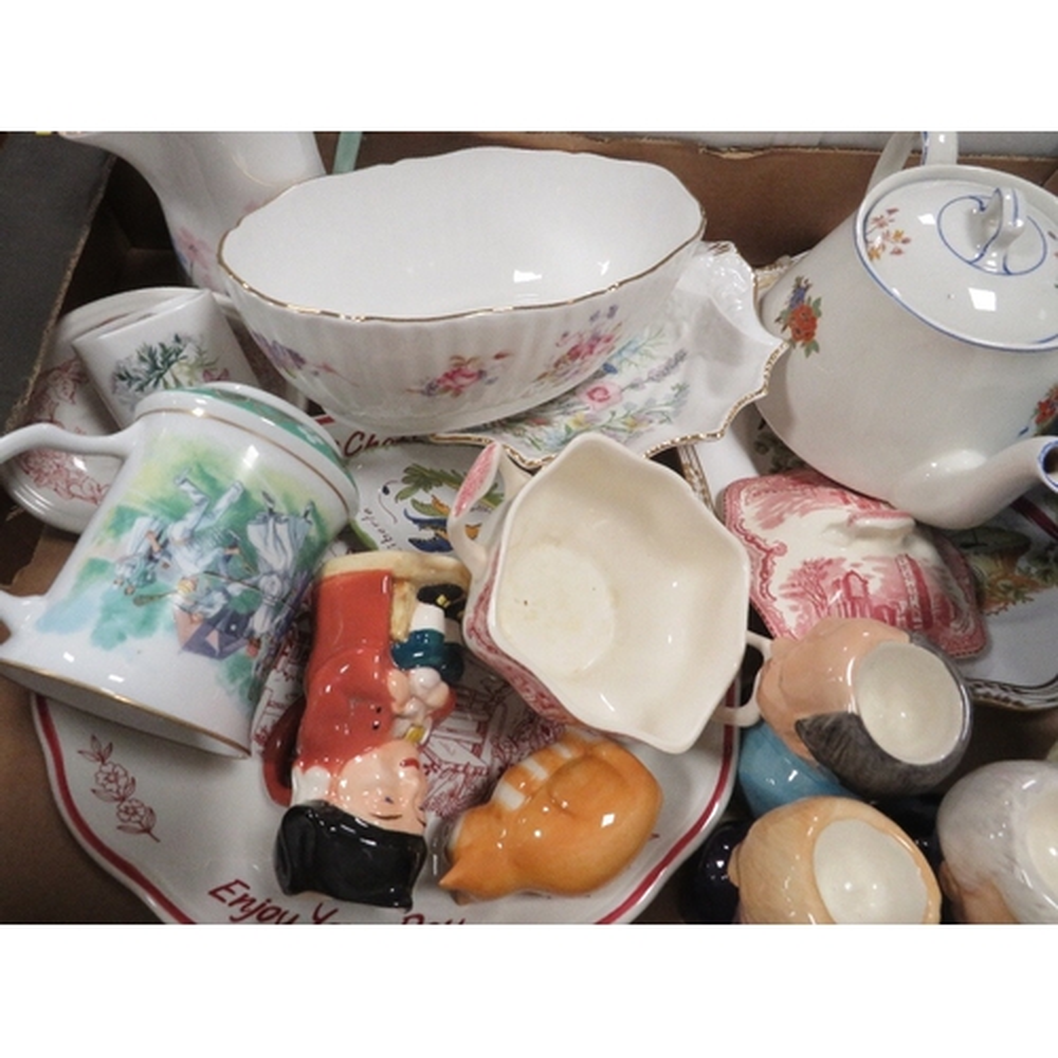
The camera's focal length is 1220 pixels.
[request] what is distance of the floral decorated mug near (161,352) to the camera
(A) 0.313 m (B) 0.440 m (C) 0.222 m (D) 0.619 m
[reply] B
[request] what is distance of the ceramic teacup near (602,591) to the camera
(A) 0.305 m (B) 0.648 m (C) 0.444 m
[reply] C
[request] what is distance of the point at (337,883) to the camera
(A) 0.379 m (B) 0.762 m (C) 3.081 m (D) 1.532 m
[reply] A
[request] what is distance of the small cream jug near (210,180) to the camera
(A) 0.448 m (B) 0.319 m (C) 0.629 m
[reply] A
